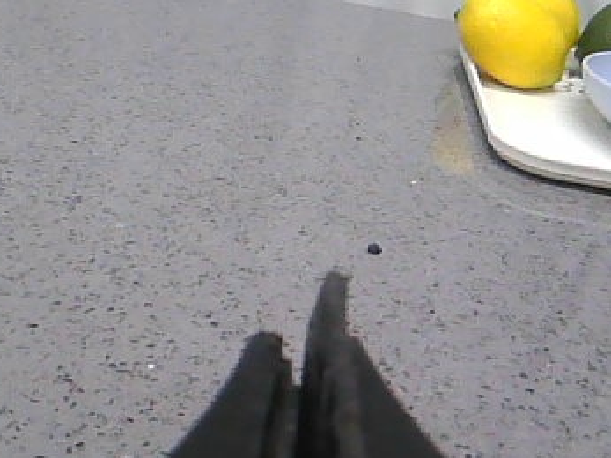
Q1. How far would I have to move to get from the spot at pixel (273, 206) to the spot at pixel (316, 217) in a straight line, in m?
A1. 0.02 metres

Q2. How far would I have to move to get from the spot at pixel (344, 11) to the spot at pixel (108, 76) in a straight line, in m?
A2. 0.30 metres

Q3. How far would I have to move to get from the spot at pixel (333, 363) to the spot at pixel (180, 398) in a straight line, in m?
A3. 0.14 metres

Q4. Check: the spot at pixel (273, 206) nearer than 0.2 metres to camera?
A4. no

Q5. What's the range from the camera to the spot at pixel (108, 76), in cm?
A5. 48 centimetres

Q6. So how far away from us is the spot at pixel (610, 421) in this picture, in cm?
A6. 26 centimetres

